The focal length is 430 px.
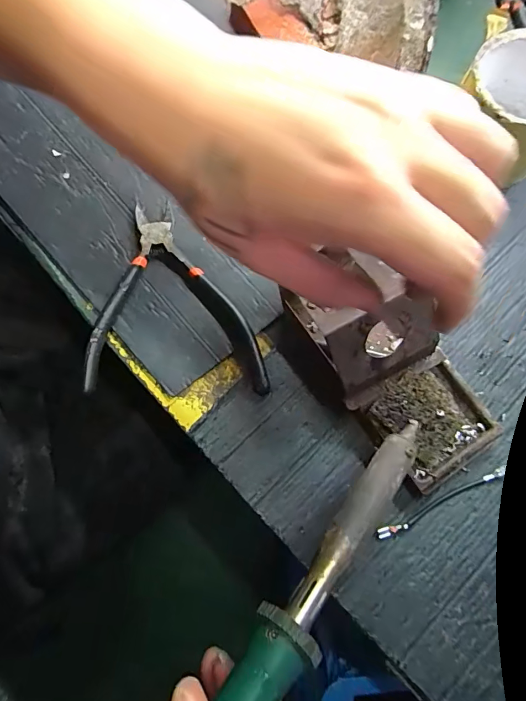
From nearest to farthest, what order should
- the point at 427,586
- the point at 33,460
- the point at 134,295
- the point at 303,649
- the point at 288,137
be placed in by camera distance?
the point at 288,137 < the point at 303,649 < the point at 427,586 < the point at 134,295 < the point at 33,460

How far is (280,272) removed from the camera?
16.9cm

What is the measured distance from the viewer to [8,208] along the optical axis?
1.076ft

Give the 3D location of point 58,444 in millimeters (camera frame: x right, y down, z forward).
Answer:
(-187, 86, 392)

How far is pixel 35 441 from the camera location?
15.14 inches

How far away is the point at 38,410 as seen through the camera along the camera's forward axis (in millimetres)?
395

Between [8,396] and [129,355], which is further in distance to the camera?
[8,396]

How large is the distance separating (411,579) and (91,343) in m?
0.263

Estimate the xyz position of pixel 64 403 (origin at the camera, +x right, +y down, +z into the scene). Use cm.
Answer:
(-18.8, 5.1, 40.6)

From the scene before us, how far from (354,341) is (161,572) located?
32.0 centimetres

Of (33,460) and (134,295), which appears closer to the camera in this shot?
(134,295)

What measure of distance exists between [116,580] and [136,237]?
1.049 ft

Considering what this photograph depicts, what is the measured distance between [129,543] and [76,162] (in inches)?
13.73

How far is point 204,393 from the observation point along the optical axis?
307 millimetres

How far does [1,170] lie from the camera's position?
333 mm

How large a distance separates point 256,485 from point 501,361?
200 millimetres

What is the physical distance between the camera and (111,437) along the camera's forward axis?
16.26 inches

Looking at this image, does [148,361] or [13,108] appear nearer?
[148,361]

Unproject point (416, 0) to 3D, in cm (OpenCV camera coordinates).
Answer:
(7.9, -18.0, 22.0)

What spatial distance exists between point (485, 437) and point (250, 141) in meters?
0.251

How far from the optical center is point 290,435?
0.985ft

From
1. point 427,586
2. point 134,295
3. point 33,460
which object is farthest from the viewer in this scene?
point 33,460

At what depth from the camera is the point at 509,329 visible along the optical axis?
1.058 feet
